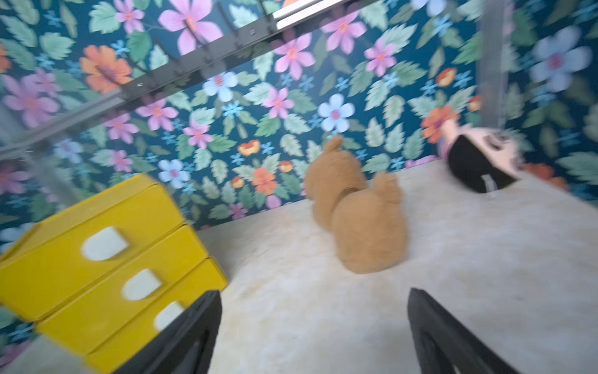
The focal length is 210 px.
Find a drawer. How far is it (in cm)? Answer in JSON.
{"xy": [82, 325], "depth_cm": 26.6}
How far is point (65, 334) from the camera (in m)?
0.258
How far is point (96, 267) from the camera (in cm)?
26.7
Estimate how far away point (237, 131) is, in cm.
57.2
